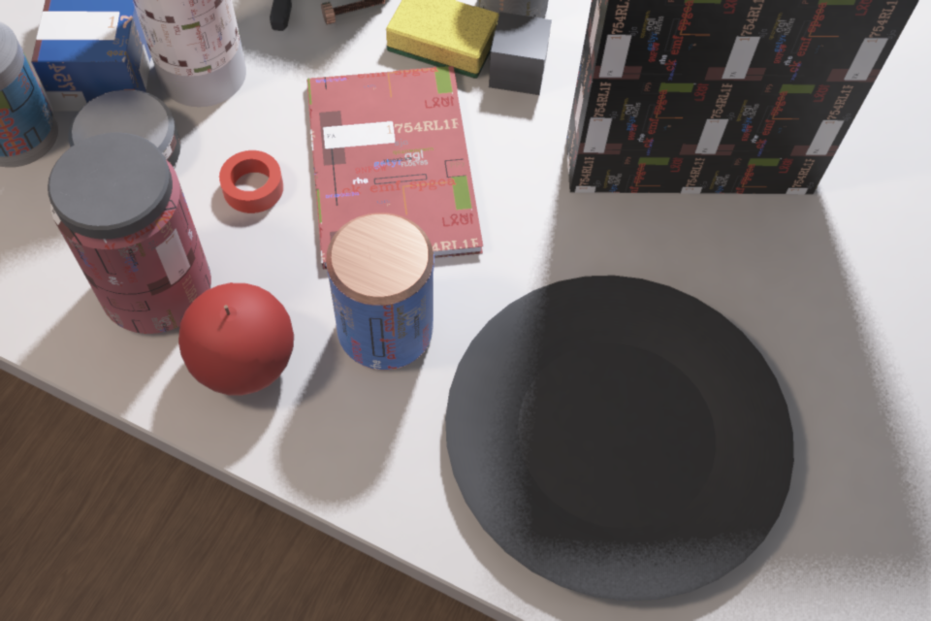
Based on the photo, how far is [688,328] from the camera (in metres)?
0.823

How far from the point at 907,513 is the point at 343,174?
50.5cm

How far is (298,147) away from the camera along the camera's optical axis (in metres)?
0.909

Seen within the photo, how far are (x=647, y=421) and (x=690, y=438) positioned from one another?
0.108 ft

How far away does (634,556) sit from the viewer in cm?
73.7

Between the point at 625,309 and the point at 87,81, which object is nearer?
the point at 625,309

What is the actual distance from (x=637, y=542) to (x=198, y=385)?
1.120ft

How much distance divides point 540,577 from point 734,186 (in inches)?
14.46

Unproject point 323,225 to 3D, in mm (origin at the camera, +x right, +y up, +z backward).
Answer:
(-114, 68, -858)

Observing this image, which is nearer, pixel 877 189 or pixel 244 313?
pixel 244 313

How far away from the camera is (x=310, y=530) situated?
1.620m

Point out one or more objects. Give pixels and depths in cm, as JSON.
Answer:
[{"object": "plate", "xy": [620, 438], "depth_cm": 78.6}]

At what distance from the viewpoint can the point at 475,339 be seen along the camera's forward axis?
0.808 meters

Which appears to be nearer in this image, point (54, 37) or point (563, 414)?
point (563, 414)

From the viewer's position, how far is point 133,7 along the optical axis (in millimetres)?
895

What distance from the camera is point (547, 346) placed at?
0.816 m

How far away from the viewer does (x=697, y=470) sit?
0.776m

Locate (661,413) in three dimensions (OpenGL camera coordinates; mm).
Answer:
(146, -77, -796)
